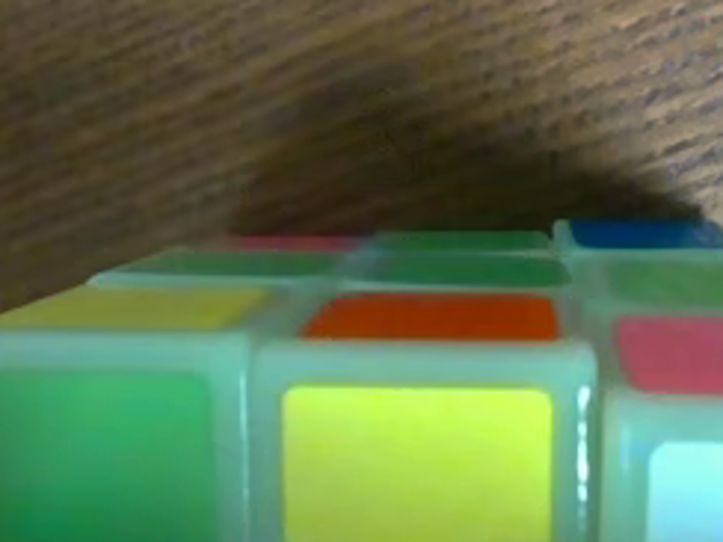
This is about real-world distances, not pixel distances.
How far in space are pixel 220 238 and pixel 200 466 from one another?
0.06 meters

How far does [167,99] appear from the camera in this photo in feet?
0.36

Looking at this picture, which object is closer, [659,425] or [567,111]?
[659,425]

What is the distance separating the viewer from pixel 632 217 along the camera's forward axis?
0.341 feet

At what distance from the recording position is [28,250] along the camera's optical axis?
116 millimetres

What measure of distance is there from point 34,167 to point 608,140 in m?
0.07

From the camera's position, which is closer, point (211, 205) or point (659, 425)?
point (659, 425)

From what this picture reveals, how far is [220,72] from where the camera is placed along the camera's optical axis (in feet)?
0.35

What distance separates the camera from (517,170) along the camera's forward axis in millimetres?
105

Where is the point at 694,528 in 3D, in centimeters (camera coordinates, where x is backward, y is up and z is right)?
(-5.5, -1.5, 1.9)

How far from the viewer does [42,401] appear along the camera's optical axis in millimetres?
60

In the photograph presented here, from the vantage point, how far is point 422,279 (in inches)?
3.10

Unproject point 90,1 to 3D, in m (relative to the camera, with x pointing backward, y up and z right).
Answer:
(-0.109, 0.031, -0.030)

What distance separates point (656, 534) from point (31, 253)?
0.277 feet

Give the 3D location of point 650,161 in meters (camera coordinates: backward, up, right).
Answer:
(-0.102, 0.012, 0.031)

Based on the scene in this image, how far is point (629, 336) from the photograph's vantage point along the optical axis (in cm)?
6.5

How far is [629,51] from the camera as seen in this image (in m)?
0.10

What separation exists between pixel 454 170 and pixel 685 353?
0.160 ft

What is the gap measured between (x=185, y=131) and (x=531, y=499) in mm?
67

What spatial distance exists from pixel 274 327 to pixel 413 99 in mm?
50
